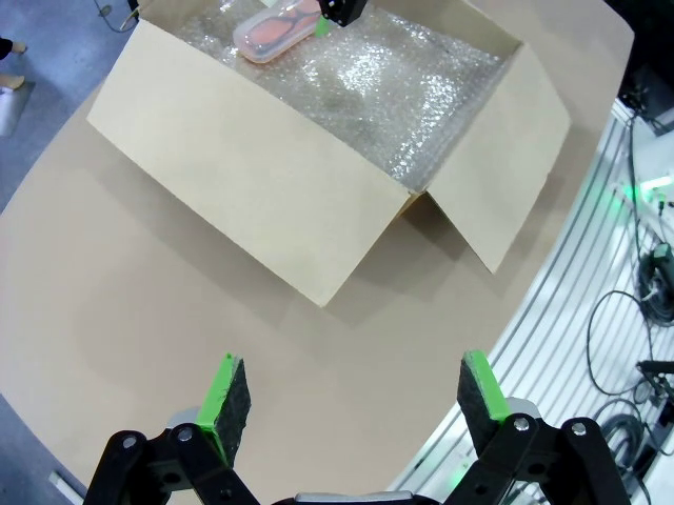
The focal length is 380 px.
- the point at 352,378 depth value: 0.386 meters
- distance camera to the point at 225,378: 0.119 meters
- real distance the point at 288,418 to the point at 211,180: 0.251 meters
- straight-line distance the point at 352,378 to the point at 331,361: 0.029 meters
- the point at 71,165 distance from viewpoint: 0.387 meters
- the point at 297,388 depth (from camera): 0.379 meters
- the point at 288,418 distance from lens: 0.374 meters
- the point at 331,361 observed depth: 0.386 meters
